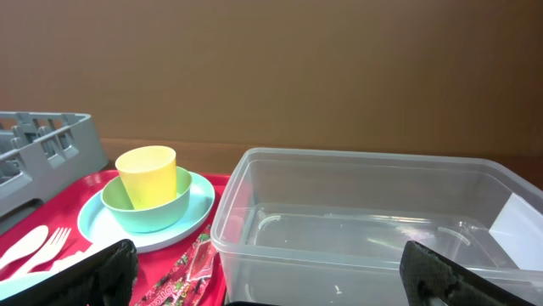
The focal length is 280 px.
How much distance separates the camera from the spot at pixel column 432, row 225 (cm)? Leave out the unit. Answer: 36.9
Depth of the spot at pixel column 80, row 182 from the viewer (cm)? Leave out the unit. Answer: 44.0
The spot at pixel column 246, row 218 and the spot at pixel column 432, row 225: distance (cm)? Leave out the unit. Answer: 25.1
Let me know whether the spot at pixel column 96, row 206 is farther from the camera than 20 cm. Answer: yes
